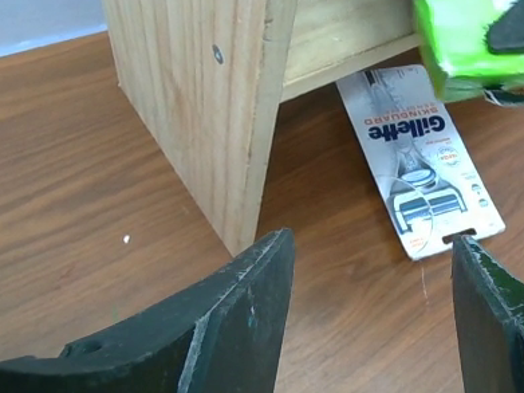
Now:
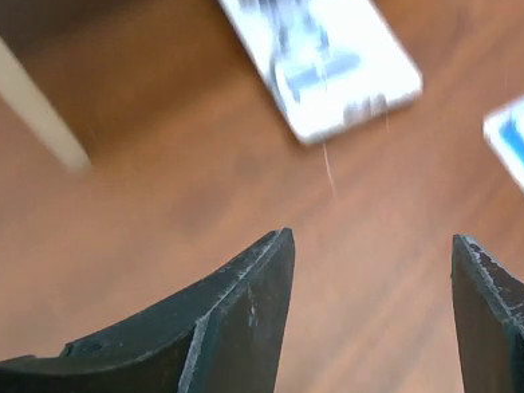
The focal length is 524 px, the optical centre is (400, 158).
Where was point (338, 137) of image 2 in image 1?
[433, 259]
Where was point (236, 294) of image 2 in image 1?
on the gripper
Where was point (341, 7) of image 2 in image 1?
[445, 150]
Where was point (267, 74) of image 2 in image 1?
[387, 200]
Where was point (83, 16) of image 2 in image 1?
hidden
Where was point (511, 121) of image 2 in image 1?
out of view
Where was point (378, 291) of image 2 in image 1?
out of view
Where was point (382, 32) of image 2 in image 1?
[476, 178]
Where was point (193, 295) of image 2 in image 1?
on the gripper
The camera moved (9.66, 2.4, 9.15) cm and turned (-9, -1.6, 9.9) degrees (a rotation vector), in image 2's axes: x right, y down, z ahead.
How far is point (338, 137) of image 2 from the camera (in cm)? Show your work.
In image 1: (433, 259)
Lens distortion: small
With the camera's turn undone = (433, 259) rotated by (9, 1.6, -9.9) degrees = (457, 168)
Parallax in x = 457 - 338 = 119 px
Pixels from centre = 457 - 400 = 57 px
Depth = (focal length * move right - pixels from centre * move ahead) / parallax = (524 * 9.66 - 57 * 9.15) / 119 = (5061.84 - 521.55) / 119 = 4540.29 / 119 = 38.2 cm
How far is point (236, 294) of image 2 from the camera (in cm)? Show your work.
In image 1: it moves with the camera, so can't triangulate
Depth by eye ~ 9.6 cm
